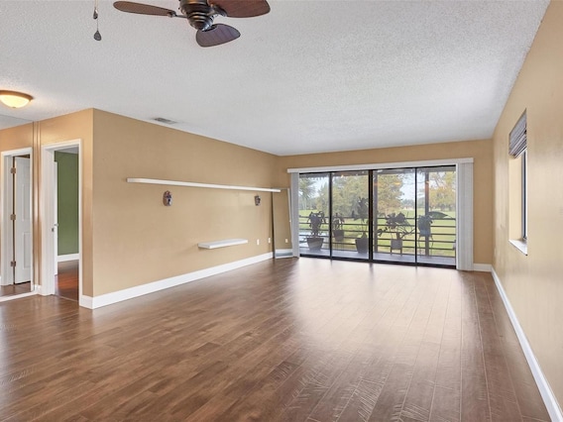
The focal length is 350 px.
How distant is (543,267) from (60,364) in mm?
3821

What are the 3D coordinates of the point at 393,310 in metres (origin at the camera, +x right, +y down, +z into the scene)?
(1.37, 1.23, 4.29)

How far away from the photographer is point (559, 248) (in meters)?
2.09

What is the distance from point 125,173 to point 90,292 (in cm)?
166

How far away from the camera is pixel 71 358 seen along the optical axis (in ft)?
9.81

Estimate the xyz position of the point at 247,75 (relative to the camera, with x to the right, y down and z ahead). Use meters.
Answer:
(-0.34, -1.34, 3.43)

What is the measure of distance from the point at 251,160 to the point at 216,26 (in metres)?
5.78

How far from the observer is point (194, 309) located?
14.3 ft

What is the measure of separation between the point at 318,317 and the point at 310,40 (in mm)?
2911

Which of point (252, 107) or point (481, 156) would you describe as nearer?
point (252, 107)

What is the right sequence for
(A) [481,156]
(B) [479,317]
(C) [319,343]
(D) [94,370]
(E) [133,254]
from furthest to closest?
(A) [481,156]
(E) [133,254]
(B) [479,317]
(C) [319,343]
(D) [94,370]

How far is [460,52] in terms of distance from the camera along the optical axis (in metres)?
2.96

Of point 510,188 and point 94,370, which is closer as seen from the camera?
point 94,370

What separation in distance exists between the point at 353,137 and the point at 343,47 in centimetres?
375

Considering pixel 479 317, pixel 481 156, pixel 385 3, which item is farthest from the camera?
pixel 481 156

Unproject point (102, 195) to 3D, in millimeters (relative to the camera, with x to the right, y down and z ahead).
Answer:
(-2376, -204, 4582)

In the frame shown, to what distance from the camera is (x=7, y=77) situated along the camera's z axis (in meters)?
3.41

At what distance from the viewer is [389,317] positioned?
403 centimetres

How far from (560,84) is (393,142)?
4.95 metres

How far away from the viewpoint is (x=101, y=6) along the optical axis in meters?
2.22

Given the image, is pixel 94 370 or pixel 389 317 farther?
pixel 389 317

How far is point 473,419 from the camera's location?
212 centimetres

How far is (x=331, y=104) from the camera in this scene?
443 centimetres
